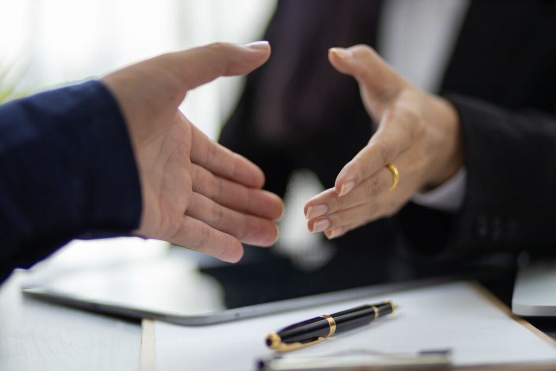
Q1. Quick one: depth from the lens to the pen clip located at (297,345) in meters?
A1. About 0.397 m

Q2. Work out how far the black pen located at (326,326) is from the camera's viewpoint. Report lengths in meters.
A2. About 0.413 m

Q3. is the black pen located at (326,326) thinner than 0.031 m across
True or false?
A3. True

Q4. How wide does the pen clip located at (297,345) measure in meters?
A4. About 0.004 m

